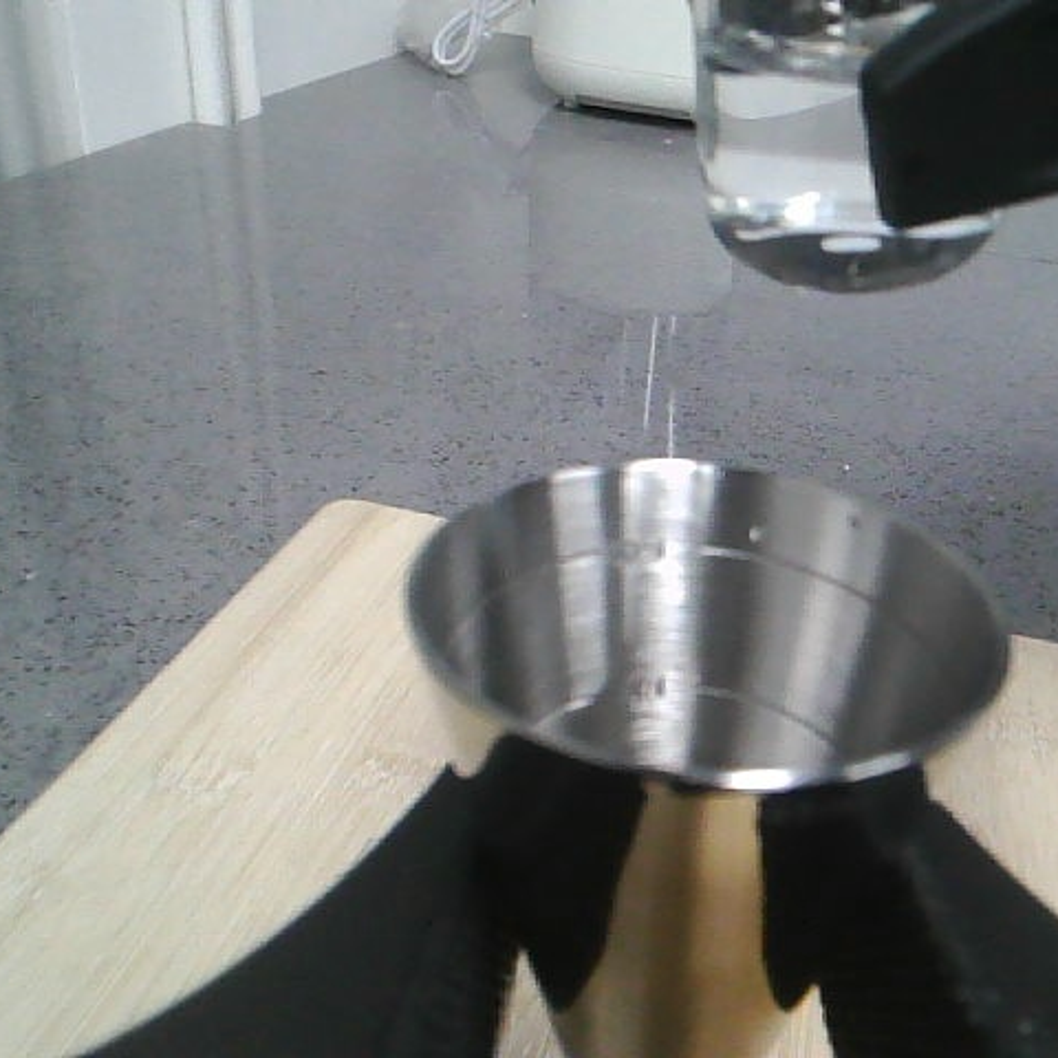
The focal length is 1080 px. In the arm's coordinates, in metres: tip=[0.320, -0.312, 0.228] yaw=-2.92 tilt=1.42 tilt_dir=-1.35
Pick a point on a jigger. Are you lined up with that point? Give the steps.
Jigger: pixel (708, 624)
Where the gripper would land if lowered vertically: (676, 793)
Gap right in the picture ~ 0.002 m
Gap up in the picture ~ 0.005 m
Picture right, in the arm's axes = (cos(yaw), sin(yaw)) = (cos(-2.92), sin(-2.92)) = (-0.976, -0.220)
Picture up, in the arm's axes = (-sin(yaw), cos(yaw)) = (0.220, -0.976)
Move = gap right * picture right + gap up * picture up = 0.002 * (-0.976, -0.220) + 0.005 * (0.220, -0.976) = (-0.001, -0.005) m
Target = tip + move = (0.320, -0.312) + (-0.001, -0.005) = (0.319, -0.317) m
Length of the move = sqrt((-0.001)**2 + (-0.005)**2) = 0.005 m
Lined up (within 0.02 m)? 0.005 < 0.02, so yes
